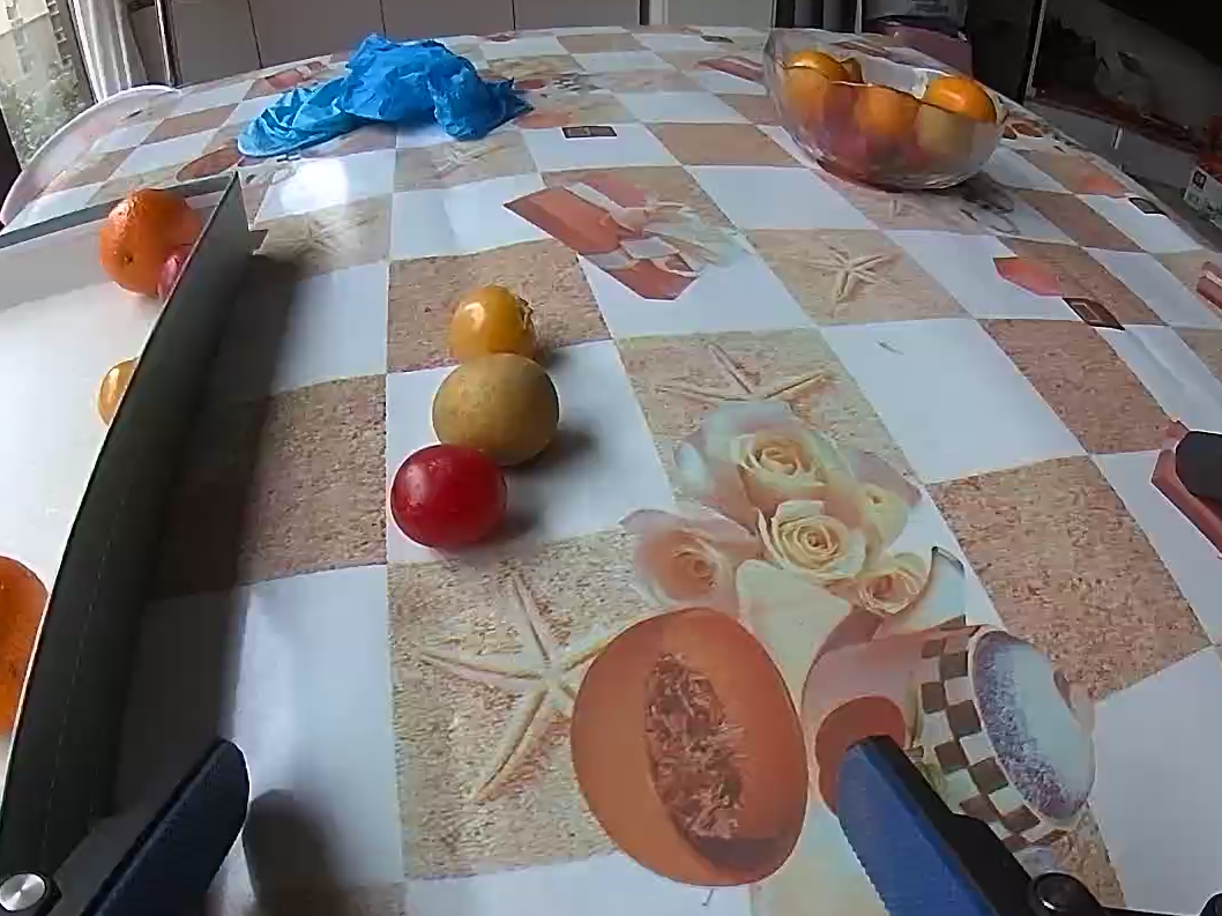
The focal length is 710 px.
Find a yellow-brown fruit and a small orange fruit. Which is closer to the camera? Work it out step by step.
Yellow-brown fruit: at (497, 409), depth ≈ 14.7 cm
Small orange fruit: at (491, 322), depth ≈ 17.0 cm
Compare the depths: 14.7 < 17.0
Closer: yellow-brown fruit
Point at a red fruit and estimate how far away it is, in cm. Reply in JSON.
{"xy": [448, 496], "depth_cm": 13.5}
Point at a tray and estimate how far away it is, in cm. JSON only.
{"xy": [131, 488], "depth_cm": 13.5}
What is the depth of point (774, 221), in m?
0.24
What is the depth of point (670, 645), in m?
0.13
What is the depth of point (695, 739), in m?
0.12
